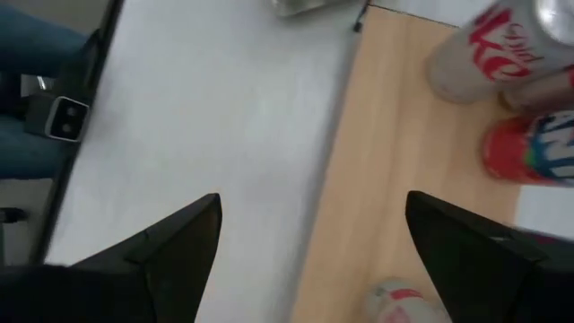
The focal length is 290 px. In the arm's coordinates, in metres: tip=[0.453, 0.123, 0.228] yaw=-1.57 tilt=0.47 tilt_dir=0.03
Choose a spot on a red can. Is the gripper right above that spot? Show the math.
Red can: at (529, 142)
Spot straight below the gripper: (298, 199)
Offset right in the picture ≈ 0.183 m
Offset up in the picture ≈ 0.048 m
Picture right, in the arm's axes = (cos(yaw), sin(yaw)) = (cos(-1.57), sin(-1.57)) = (0.001, -1.000)
Picture up, in the arm's axes = (-sin(yaw), cos(yaw)) = (1.000, 0.001)
Move = offset right · picture right + offset up · picture up = 0.183 · (0.001, -1.000) + 0.048 · (1.000, 0.001) = (0.048, -0.183) m
Goal = tip + move = (0.453, 0.123) + (0.048, -0.183) = (0.501, -0.060) m
Length of the move = √(0.048² + (-0.183)²) = 0.189 m
Lined up (within 0.02 m)? 0.189 ≥ 0.02, so no
